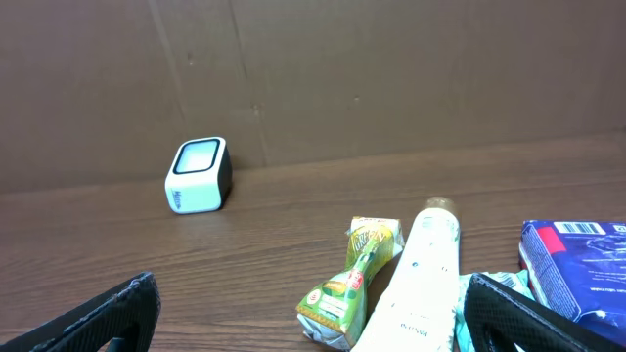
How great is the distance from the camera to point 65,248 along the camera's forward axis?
1.596 ft

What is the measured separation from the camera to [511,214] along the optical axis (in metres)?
0.40

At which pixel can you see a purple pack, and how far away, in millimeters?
[579,266], 242 millimeters

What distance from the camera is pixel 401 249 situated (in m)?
0.33

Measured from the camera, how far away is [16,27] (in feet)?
1.93

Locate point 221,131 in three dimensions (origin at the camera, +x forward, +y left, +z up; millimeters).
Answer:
(640, 179, 86)

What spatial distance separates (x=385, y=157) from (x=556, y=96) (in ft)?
1.00

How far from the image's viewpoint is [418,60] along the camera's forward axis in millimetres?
540

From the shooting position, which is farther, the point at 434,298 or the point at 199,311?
the point at 199,311

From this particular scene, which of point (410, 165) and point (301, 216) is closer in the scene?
point (301, 216)

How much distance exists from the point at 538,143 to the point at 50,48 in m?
0.92

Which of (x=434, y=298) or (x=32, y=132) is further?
(x=32, y=132)

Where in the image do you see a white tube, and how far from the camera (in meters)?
[415, 282], 0.281 meters

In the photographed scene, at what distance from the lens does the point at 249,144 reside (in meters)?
0.65

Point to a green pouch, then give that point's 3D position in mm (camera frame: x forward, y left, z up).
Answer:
[354,284], at (265, -37, -92)

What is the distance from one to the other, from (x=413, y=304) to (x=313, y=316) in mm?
84

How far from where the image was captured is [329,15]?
52.3 cm

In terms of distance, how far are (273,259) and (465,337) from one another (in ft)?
0.73

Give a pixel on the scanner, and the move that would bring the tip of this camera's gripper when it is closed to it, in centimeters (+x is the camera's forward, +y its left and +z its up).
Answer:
(200,175), offset (41.2, 17.6, 3.3)

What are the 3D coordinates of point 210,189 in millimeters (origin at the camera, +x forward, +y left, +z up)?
(506, 158, -24)

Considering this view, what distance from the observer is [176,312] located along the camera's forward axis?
0.34 meters
